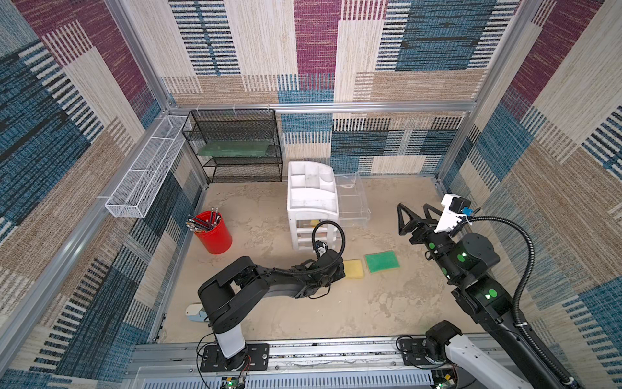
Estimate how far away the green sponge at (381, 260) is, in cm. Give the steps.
Actual span: about 12.4 cm
Edges: (366, 264), (396, 257)
Apparent span = sqrt((396 - 366)^2 + (264 - 257)^2) = 31 px
Focal length: about 250 px
Distance = focal length * actual span / apparent span = 250 * 12.4 / 31 = 100.0 cm
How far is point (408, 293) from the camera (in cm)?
87.3
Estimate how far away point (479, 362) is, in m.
0.571
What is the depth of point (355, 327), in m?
0.805
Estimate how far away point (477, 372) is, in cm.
56.5
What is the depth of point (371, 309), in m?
0.842
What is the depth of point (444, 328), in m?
0.677
